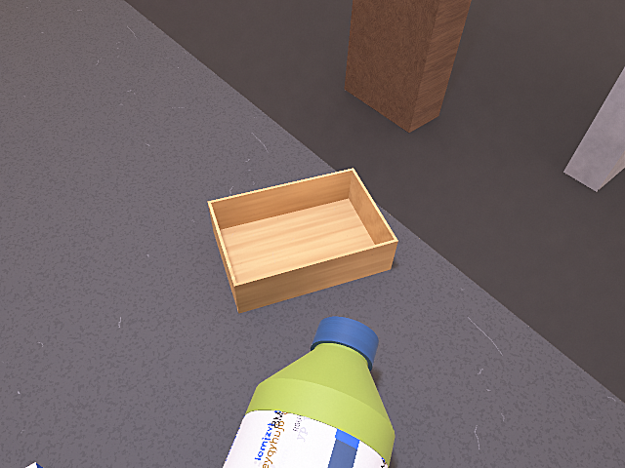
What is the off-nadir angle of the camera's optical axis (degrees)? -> ~40°
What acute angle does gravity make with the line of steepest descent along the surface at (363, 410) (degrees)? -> ~60°
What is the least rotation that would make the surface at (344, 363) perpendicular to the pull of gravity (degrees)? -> ~35°
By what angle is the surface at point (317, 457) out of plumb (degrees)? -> ~82°
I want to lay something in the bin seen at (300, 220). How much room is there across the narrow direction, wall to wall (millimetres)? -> ~61mm
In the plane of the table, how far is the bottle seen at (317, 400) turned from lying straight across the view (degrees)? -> ~72°
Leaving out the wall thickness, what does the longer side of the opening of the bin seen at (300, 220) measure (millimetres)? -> ~92mm
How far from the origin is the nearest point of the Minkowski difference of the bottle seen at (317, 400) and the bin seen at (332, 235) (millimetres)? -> ~38mm
